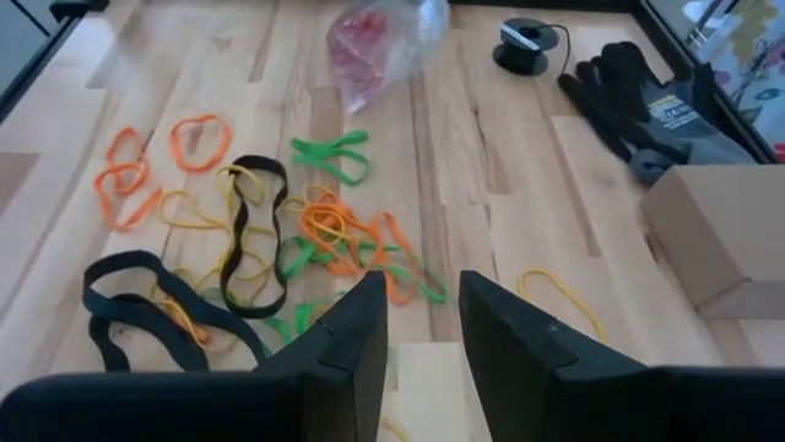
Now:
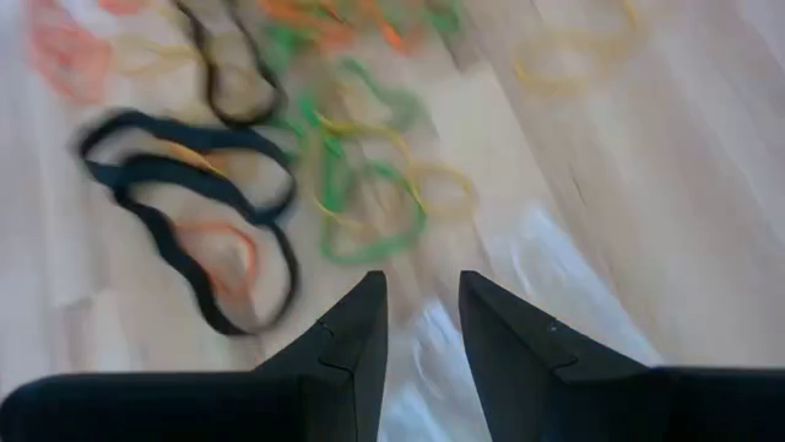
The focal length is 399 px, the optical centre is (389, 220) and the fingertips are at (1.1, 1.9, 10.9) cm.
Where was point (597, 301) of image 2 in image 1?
out of view
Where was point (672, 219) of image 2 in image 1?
out of view
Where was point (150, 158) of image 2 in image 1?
[143, 303]
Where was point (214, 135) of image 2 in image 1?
[211, 308]
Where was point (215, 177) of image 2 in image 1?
[192, 344]
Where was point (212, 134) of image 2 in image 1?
[211, 307]
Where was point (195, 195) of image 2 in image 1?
[166, 354]
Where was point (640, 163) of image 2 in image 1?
out of view
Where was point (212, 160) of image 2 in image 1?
[198, 330]
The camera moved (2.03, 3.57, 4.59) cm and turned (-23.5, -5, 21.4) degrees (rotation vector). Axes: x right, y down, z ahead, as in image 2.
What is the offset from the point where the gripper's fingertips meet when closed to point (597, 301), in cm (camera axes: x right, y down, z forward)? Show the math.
Match in image 1: out of view, so can't triangulate
Depth by eye ≈ 19.7 cm
Right of the camera = (x − centre x) × depth ÷ focal length = (597 − 389) × 19.7 ÷ 399 = 10.3 cm
Down from the camera = (y − centre y) × depth ÷ focal length = (301 − 220) × 19.7 ÷ 399 = 4.0 cm
Offset = (right, down, depth) − fingertips = (10.3, 4.0, 19.7) − (1.1, 1.9, 10.9) = (9.2, 2.1, 8.8) cm
Between the fingers? no
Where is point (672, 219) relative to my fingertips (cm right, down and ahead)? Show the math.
Match in image 1: out of view, so can't triangulate
Depth by eye ≈ 19.7 cm
Right of the camera ≈ 14.2 cm
Down from the camera ≈ -0.1 cm
Offset = (right, down, depth) − fingertips = (14.2, -0.1, 19.7) − (1.1, 1.9, 10.9) = (13.1, -2.0, 8.8) cm
Between the fingers? no
